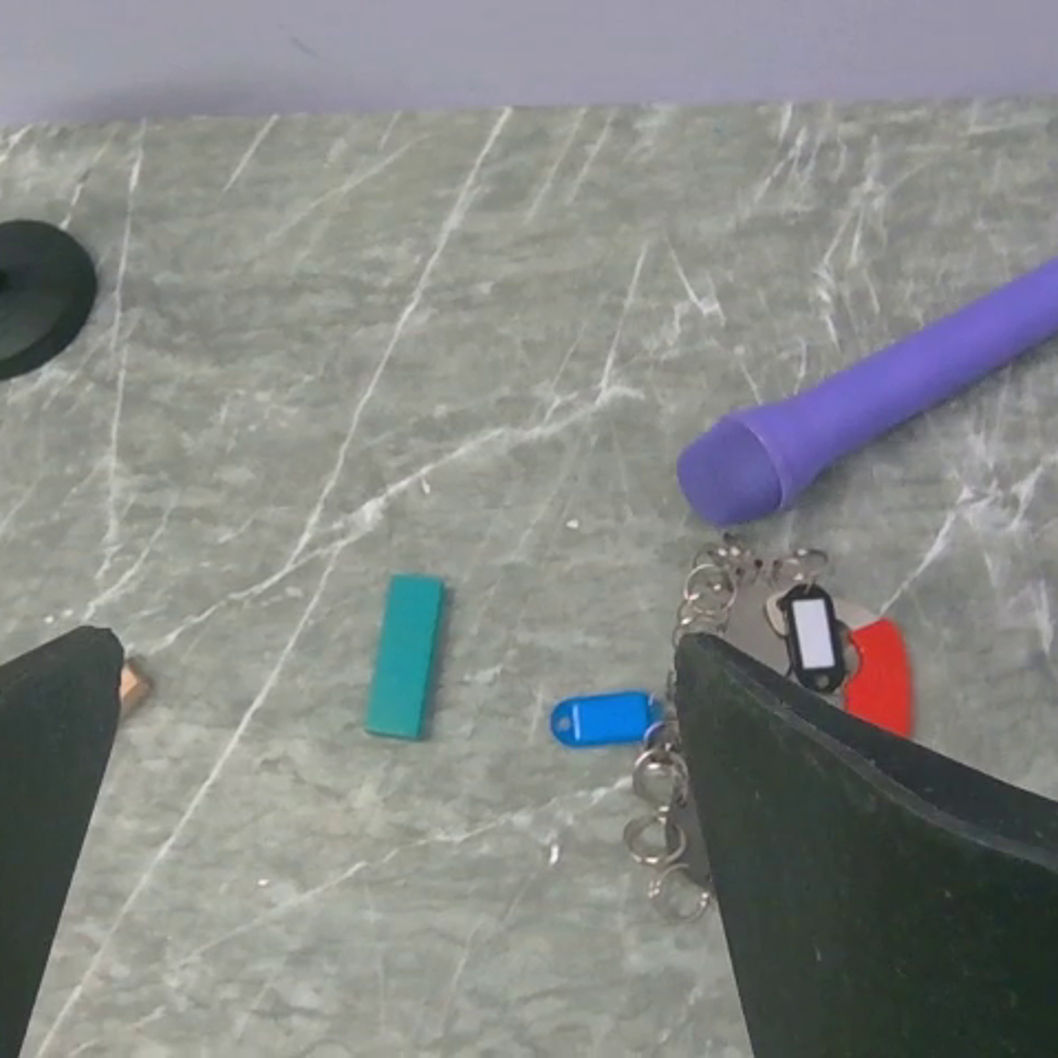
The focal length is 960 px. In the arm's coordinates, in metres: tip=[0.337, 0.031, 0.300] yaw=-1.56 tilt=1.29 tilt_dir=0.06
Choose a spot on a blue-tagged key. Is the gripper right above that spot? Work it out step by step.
Blue-tagged key: pixel (609, 717)
Spot straight below the gripper: (544, 841)
Gap right in the image ~ 0.032 m
Gap up in the image ~ 0.051 m
Image right, in the arm's axes = (cos(yaw), sin(yaw)) = (cos(-1.56), sin(-1.56)) = (0.011, -1.000)
Image up, in the arm's axes = (-sin(yaw), cos(yaw)) = (1.000, 0.011)
Move = gap right * image right + gap up * image up = 0.032 * (0.011, -1.000) + 0.051 * (1.000, 0.011) = (0.051, -0.031) m
New position = tip + move = (0.337, 0.031) + (0.051, -0.031) = (0.388, 0.000) m
Length of the move = sqrt(0.051**2 + (-0.031)**2) = 0.060 m
Lined up (within 0.02 m)? 0.060 >= 0.02, so no
